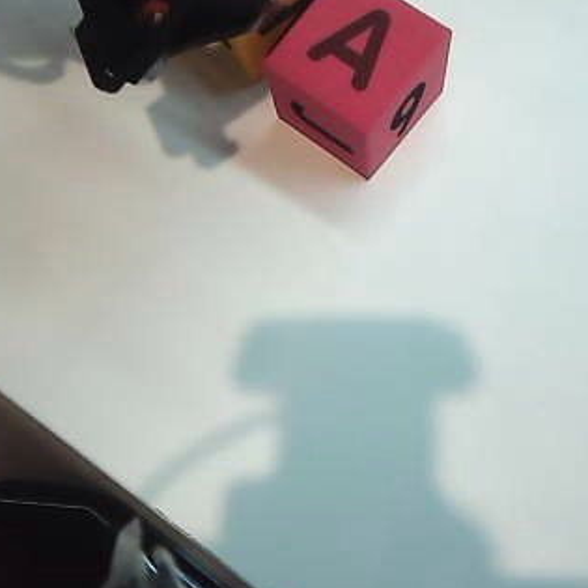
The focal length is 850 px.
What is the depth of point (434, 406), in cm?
32.7
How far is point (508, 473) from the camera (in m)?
0.316
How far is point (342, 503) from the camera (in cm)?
32.4
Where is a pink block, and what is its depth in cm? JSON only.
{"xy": [355, 73], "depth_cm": 31.3}
